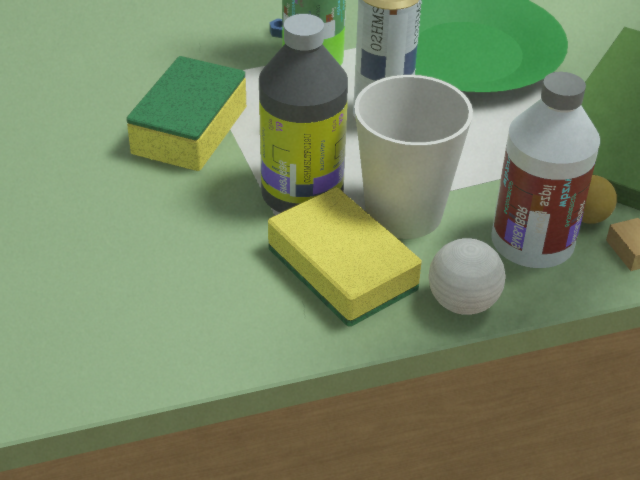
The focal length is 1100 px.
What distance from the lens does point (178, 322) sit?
32.27 inches

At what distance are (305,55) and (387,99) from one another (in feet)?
0.289

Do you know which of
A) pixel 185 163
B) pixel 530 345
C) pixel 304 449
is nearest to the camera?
pixel 530 345

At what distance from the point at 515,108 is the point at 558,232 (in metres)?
0.214

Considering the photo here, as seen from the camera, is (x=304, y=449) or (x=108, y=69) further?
(x=304, y=449)

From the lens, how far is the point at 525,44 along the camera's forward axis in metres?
1.092

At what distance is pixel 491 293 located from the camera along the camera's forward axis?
0.799 meters

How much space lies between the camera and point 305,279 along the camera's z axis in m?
0.846

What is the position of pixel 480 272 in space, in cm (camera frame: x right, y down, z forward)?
(11.6, 2.3, 79.3)

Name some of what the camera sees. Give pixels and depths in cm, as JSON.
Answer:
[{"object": "sponge", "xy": [344, 256], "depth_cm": 82.8}, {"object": "plate", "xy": [488, 43], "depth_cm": 109.6}]

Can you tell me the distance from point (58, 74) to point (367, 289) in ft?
1.395

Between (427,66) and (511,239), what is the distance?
26.8cm

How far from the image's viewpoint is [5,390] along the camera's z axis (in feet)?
2.526

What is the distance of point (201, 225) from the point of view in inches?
35.38

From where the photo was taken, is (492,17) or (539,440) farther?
(539,440)

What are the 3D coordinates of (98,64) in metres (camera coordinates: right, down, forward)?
(-0.215, -0.170, 1.066)

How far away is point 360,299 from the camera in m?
0.804

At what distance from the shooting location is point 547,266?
0.869 meters
